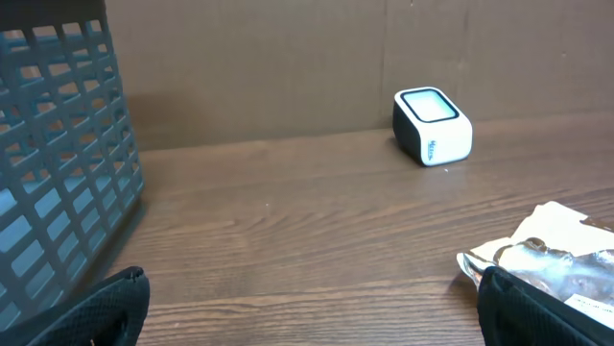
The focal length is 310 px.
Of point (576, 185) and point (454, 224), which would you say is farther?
point (576, 185)

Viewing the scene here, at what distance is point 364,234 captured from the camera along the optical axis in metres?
0.363

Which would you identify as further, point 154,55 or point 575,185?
point 154,55

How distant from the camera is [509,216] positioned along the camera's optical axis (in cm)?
37.0

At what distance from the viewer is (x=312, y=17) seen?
522 mm

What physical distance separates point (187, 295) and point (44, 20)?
0.265 meters

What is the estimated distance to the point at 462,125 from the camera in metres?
0.464

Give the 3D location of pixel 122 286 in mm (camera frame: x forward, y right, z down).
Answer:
(83, -50, 30)

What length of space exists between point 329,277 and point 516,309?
24.7 cm

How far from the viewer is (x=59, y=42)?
25.9 centimetres

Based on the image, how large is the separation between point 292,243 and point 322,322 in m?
0.106

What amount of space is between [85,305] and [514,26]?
2.255 ft

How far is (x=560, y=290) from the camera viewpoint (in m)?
0.256

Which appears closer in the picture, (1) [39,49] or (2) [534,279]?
(1) [39,49]

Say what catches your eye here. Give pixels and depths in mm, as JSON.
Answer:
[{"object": "pouch", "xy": [555, 255], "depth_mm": 293}]

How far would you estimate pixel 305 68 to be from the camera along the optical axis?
1.850 feet

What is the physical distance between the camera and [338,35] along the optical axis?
1.762 ft

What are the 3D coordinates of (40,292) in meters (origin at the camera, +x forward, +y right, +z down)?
(0.232, -0.201, 0.089)
